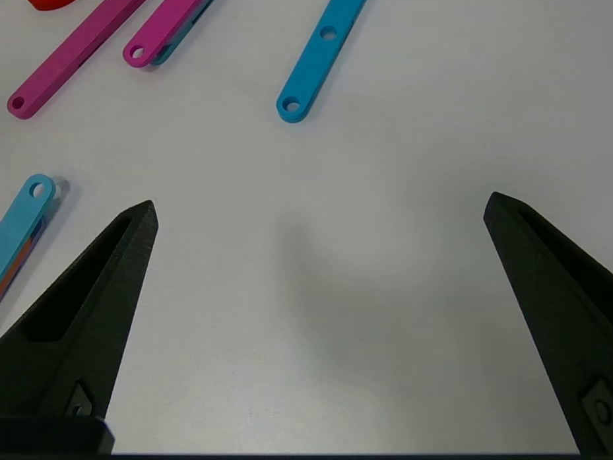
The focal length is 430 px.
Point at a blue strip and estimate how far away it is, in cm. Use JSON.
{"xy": [324, 45], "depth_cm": 24.9}
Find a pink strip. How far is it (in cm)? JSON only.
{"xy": [37, 94], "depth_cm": 27.3}
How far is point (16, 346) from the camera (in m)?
0.075
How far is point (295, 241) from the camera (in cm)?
22.7
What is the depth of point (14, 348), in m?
0.075
